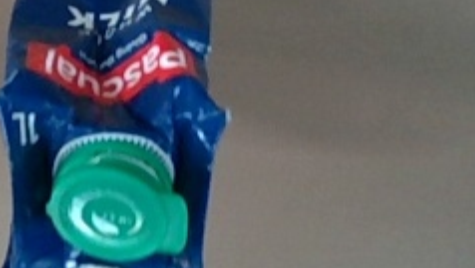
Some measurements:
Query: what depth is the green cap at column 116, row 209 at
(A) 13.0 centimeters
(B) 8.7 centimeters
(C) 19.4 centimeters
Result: (C)
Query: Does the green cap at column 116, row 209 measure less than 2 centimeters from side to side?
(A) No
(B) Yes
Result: (A)
